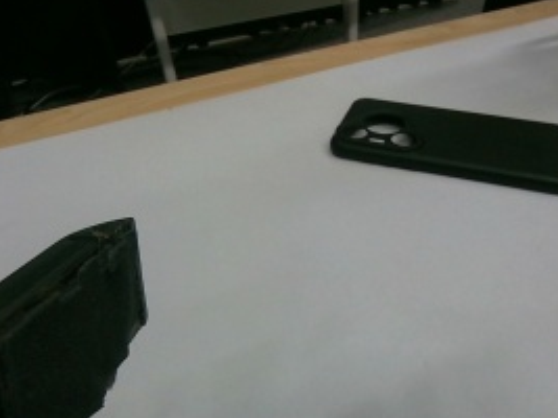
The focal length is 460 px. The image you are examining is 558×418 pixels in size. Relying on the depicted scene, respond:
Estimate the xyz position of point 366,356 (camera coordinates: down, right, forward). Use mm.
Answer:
(66, 39, 198)

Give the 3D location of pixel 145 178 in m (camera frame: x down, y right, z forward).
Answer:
(-0.020, -0.089, 0.318)

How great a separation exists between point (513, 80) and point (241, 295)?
320 mm

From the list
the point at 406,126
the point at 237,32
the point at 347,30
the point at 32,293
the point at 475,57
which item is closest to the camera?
the point at 32,293

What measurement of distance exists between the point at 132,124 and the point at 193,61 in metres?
1.781

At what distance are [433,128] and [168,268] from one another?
0.205 metres

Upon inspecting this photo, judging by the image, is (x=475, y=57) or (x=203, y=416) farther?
(x=475, y=57)

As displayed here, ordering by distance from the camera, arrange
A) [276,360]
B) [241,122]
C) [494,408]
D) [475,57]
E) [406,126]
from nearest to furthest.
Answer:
[494,408] → [276,360] → [406,126] → [241,122] → [475,57]

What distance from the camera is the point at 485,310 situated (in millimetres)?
210

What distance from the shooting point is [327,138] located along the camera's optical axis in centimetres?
33.9

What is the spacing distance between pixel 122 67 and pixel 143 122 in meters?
1.751

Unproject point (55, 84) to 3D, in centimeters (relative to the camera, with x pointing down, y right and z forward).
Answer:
(-46.5, -83.1, 179.8)

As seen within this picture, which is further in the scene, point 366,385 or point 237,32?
point 237,32

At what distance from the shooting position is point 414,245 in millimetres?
247

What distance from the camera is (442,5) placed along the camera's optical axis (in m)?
2.438

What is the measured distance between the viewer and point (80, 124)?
41.5 cm

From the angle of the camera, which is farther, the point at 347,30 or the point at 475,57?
the point at 347,30

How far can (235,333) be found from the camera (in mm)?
215

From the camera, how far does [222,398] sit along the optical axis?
7.51 inches

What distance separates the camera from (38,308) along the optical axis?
0.208 feet

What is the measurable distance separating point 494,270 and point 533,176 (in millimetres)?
83

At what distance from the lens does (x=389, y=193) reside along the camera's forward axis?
284 mm

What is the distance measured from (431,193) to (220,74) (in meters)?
0.291
